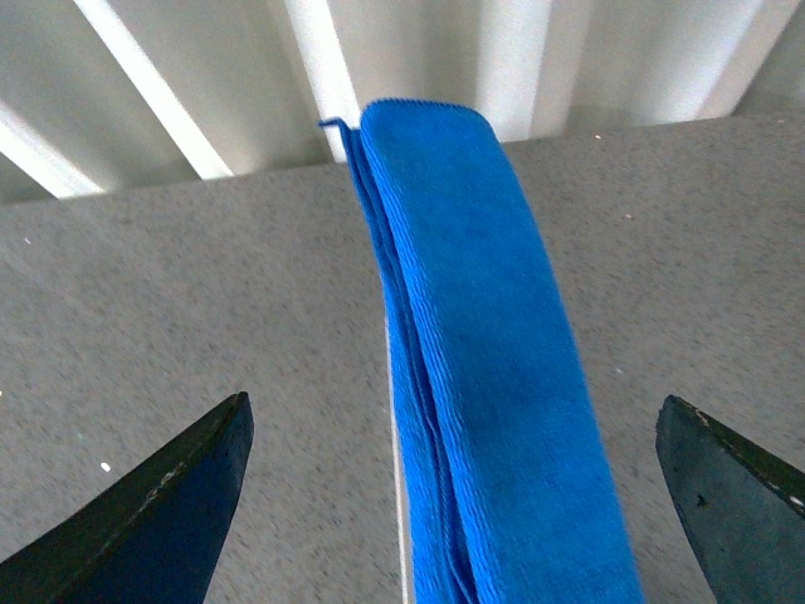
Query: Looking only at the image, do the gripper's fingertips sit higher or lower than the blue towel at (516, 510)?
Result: higher
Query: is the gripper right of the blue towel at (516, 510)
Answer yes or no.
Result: no
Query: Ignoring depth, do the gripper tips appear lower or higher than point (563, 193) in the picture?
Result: lower
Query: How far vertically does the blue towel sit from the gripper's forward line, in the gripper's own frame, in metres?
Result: down by 0.090 metres
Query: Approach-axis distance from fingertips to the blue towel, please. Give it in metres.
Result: 0.048 metres
